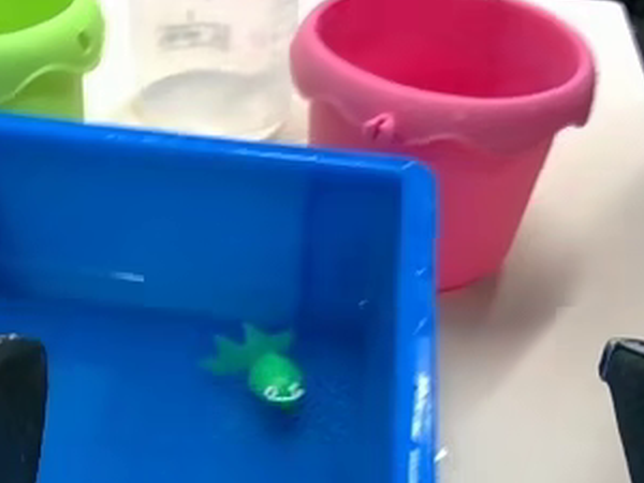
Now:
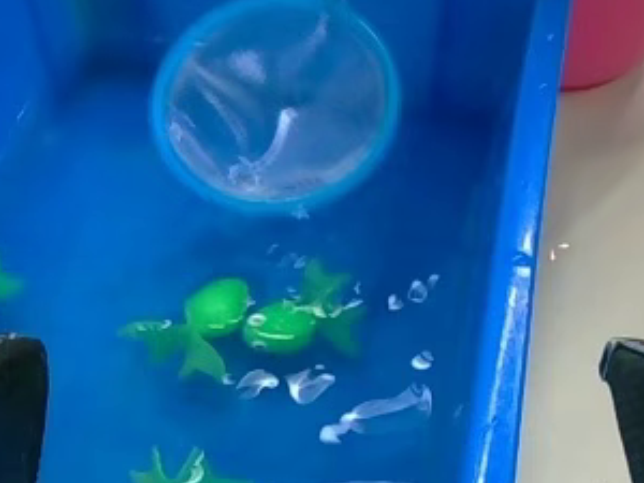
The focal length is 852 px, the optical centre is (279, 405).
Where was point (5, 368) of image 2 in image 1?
on the gripper
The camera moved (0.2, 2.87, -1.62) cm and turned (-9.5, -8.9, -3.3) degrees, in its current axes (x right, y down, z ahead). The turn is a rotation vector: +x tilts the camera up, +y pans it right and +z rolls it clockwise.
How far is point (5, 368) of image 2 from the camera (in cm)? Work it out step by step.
Same point in image 1: it moves with the camera, so can't triangulate
Depth by eye ≈ 8.1 cm
